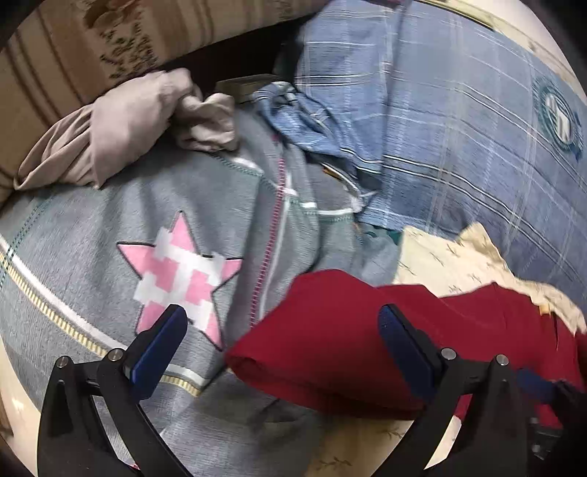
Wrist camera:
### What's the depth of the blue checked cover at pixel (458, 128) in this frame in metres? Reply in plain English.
The blue checked cover at pixel (458, 128) lies at roughly 0.220 m from the camera.

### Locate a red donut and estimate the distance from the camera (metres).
I'd need a view that shows the red donut, and this one doesn't.

